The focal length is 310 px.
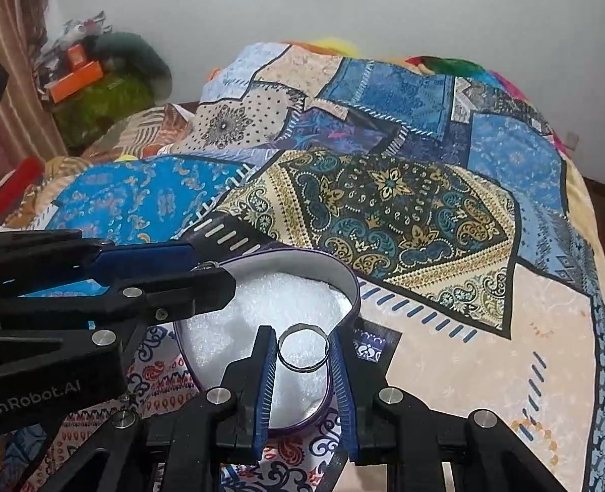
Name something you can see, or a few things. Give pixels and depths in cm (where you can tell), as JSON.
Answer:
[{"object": "foam-lined box", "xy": [349, 282], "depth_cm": 16.2}, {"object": "plain band", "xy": [302, 348]}]

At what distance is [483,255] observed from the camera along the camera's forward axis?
215 mm

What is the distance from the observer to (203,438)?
0.196 feet

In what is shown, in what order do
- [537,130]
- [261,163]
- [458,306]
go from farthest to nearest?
[537,130]
[261,163]
[458,306]

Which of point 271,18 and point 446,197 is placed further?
point 271,18

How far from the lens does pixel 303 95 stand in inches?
21.43

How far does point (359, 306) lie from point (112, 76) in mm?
1676

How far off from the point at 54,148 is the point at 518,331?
203.8 centimetres

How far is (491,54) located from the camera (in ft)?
3.170

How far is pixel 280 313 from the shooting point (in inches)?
6.35

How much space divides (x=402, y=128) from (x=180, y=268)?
1.541 feet

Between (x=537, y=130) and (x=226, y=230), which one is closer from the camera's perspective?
(x=226, y=230)

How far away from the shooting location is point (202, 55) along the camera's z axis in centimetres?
133.4

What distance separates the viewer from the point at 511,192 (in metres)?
0.271

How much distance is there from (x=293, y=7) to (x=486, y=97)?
3.363 ft

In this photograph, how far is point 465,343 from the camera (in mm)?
167

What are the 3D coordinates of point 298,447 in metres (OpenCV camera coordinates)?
(-0.002, 0.099, 0.131)

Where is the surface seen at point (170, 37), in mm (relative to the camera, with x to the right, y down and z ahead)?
(-687, -1112, 1272)
